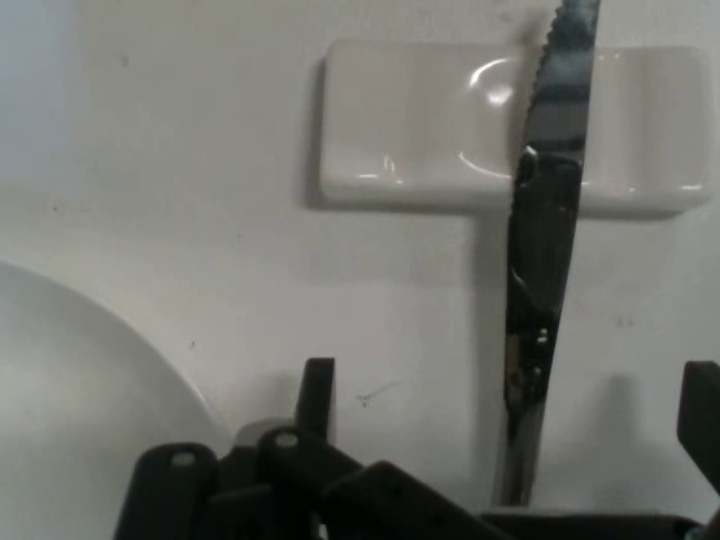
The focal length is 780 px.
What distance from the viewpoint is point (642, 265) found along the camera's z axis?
0.724ft

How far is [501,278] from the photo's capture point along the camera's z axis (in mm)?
221

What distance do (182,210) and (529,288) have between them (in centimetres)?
9.9

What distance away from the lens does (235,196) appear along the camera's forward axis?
22.2 cm

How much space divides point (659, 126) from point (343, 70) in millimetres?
84

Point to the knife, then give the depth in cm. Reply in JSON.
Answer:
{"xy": [545, 240], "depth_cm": 20.7}

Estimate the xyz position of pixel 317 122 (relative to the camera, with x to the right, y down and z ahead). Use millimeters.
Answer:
(-12, -42, 222)

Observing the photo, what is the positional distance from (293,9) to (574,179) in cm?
9.2

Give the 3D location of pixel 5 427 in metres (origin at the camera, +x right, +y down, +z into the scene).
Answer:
(-0.096, 0.043, 0.215)

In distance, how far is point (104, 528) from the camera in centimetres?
21.3

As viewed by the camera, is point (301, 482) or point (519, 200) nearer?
point (301, 482)

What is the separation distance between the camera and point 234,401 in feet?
0.722

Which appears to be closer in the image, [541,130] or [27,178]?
[541,130]

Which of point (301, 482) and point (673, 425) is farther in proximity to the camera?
point (673, 425)

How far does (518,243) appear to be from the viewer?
20.9 centimetres

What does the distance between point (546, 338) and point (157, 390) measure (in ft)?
0.340

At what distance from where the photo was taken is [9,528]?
8.43 inches

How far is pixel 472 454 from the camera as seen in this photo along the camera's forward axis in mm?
220
